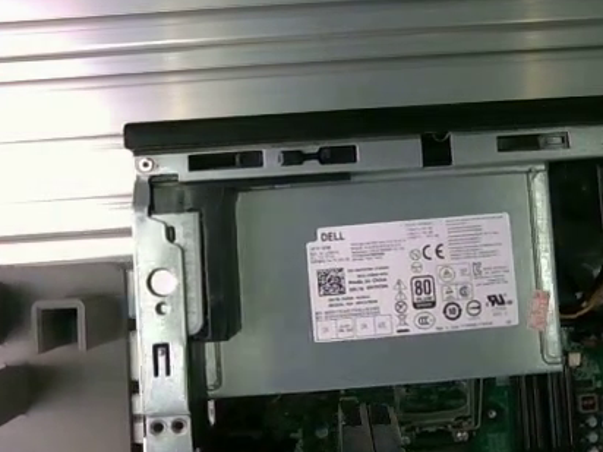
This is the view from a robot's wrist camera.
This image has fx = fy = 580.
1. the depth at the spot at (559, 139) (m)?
0.206
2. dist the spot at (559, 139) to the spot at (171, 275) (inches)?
5.8
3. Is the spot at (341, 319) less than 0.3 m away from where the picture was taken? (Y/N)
Y
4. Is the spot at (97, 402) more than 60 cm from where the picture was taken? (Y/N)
N
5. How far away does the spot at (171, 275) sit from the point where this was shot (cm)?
20.4
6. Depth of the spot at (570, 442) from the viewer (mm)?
345
